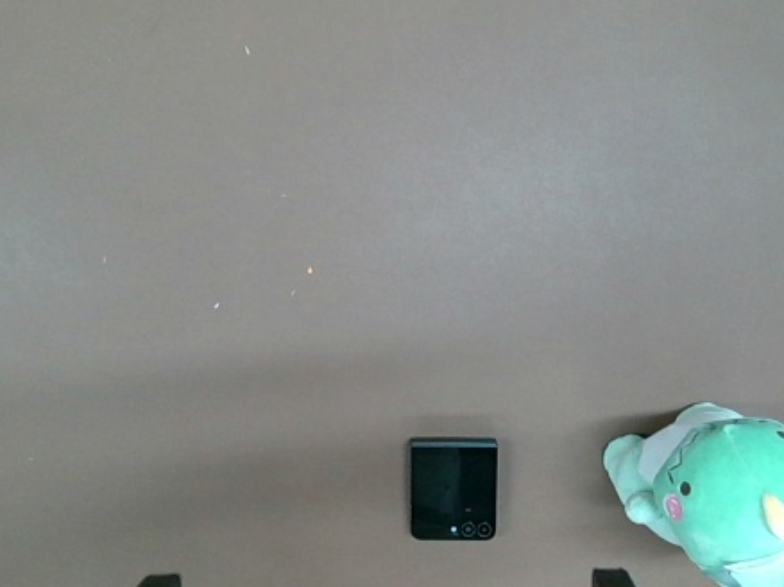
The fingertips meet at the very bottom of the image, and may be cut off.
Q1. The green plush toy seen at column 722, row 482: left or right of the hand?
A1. Right, that's it.

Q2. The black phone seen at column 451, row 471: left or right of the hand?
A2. Right, that's it.

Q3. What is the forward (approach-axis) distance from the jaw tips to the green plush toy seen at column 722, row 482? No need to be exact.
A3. Roughly 23 centimetres.

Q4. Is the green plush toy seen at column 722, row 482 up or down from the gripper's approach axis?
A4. You'd move down.

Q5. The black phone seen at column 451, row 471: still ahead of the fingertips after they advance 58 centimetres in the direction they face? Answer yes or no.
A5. no

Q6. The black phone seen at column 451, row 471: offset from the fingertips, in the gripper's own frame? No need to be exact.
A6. Move 3 centimetres right, 10 centimetres down and 39 centimetres forward.

